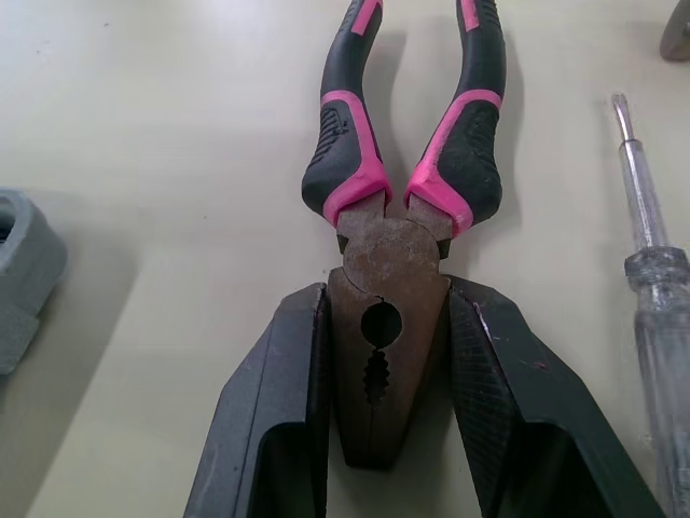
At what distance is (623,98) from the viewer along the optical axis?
127 millimetres

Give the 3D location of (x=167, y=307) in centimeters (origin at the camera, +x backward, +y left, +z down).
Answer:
(-10.7, 4.5, 1.2)

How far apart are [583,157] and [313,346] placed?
3.88 inches

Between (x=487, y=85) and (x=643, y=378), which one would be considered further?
(x=487, y=85)

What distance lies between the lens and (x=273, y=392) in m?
0.062

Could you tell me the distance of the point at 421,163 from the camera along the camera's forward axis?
10.5 cm

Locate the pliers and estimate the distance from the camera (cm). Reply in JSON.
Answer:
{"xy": [385, 249], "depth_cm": 8.8}

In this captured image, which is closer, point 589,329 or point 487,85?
point 589,329

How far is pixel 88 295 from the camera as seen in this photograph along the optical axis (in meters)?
0.111

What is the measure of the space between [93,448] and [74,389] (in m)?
0.015

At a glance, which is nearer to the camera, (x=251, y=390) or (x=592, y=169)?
(x=251, y=390)

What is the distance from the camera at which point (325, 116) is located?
4.72 inches

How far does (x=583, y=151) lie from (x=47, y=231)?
0.146 m

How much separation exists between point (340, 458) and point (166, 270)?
0.214 feet

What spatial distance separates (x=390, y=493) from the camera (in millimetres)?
84

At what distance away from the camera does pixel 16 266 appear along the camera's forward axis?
3.77 inches

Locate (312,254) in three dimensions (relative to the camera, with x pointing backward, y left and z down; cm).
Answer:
(-11.4, 0.9, -0.1)

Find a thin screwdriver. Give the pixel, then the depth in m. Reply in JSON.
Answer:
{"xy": [648, 270], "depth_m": 0.088}

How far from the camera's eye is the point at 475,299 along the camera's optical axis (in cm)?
7.9
